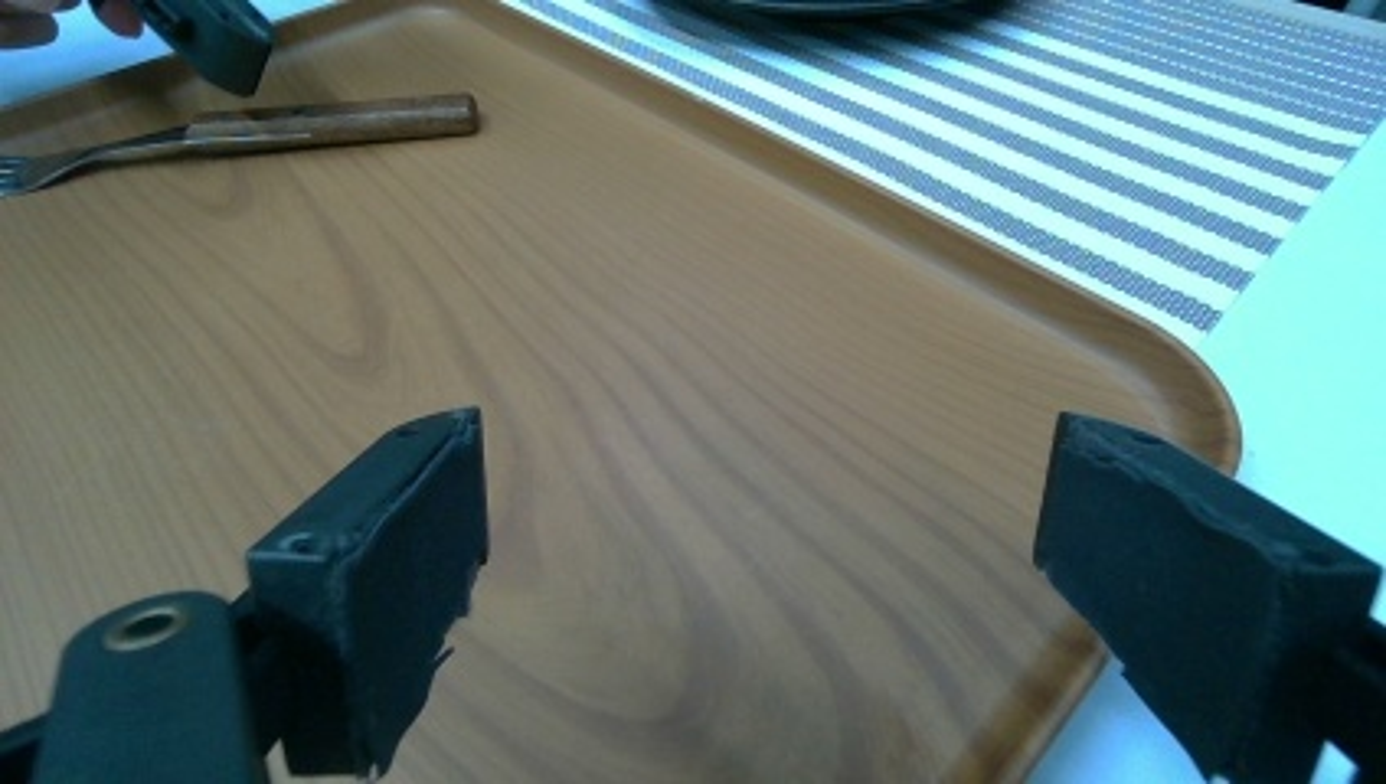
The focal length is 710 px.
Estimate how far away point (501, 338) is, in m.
0.193
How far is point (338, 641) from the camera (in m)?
0.061
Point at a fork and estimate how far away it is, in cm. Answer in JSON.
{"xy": [276, 129], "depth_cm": 25.6}
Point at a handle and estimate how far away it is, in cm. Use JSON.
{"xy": [439, 115], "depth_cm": 25.8}
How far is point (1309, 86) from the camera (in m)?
0.273
